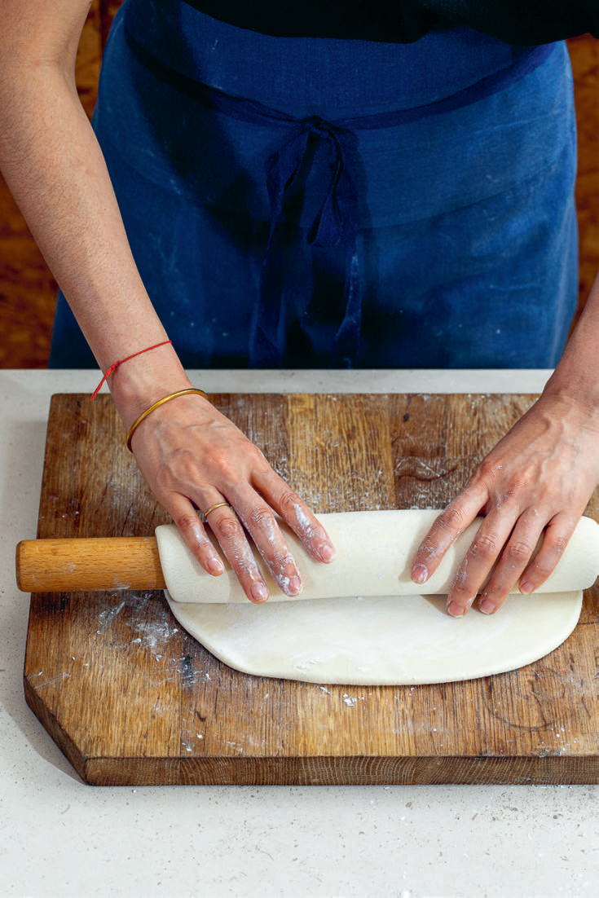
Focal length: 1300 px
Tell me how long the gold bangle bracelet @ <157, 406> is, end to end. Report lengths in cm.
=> 6.3 cm
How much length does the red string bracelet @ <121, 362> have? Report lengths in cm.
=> 7.8 cm
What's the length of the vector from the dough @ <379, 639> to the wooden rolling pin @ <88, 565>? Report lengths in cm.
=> 22.0 cm
